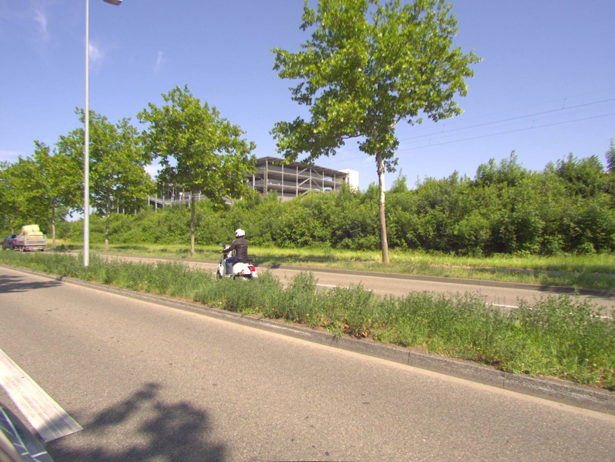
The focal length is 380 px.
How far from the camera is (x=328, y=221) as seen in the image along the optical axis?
33.5 m

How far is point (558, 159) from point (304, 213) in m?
19.9

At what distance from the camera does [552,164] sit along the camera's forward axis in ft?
91.9

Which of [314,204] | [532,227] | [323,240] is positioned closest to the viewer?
[532,227]

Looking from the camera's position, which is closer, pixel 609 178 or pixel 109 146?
pixel 609 178

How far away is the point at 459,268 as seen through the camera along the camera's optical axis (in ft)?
50.0

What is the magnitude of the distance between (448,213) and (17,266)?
2357 centimetres

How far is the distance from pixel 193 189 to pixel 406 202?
16.0 meters

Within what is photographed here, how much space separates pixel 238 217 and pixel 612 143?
33.0 meters

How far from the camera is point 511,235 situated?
849 inches

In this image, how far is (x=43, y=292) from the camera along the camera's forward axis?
10.4 metres

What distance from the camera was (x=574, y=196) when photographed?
23.8m

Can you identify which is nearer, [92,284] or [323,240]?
[92,284]

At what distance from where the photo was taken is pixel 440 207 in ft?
91.8

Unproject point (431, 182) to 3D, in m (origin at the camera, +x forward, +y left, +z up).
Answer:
(34.71, -11.28, 4.32)

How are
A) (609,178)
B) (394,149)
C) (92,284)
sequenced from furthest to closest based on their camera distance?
(609,178) → (394,149) → (92,284)

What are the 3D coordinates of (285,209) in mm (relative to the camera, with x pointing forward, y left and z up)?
(42789, 2412, 2351)

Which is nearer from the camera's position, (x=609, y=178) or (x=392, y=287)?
(x=392, y=287)

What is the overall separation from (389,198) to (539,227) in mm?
12519

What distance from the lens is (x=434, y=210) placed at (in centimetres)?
2665

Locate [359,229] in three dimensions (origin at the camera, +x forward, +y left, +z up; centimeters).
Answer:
(2989, -411, 14)

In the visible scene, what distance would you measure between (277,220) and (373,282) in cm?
2702

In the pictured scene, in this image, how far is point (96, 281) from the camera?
11.0 m
